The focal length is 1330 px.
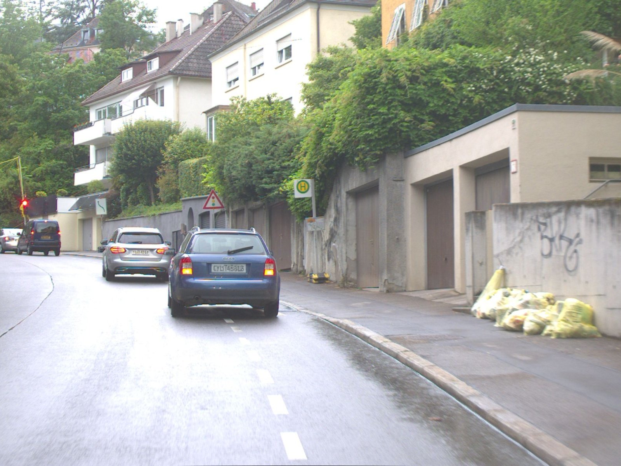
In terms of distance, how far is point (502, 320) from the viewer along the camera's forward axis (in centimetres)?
1800

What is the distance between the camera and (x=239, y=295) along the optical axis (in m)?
20.3

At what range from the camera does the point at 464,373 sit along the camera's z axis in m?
12.2

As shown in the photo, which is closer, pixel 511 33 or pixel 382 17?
pixel 511 33

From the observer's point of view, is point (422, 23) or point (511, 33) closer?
point (511, 33)

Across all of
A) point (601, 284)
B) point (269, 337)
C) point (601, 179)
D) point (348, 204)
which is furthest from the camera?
point (348, 204)

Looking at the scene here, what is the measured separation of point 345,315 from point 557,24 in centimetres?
1006

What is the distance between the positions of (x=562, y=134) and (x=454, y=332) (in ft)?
19.4

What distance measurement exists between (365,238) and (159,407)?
70.6 ft

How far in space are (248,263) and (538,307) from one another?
5.35 m

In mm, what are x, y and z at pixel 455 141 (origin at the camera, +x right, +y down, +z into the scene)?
(2715, -1701, 24964)

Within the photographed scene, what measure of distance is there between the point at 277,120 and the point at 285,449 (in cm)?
3407

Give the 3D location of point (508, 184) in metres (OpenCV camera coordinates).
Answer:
(3.44, -0.83, 23.15)

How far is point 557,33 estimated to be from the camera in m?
28.2

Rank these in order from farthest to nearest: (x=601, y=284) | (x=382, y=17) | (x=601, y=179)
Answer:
(x=382, y=17) > (x=601, y=179) > (x=601, y=284)

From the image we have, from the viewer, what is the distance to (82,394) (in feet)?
37.1

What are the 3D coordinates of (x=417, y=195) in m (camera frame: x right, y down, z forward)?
(2.24, -0.78, 27.93)

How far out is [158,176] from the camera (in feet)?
228

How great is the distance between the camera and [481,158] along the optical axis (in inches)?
933

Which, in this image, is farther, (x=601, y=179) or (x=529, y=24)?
(x=529, y=24)

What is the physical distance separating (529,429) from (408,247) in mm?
18860

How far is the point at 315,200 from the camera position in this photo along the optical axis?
35162mm

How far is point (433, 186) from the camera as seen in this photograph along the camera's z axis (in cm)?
2765
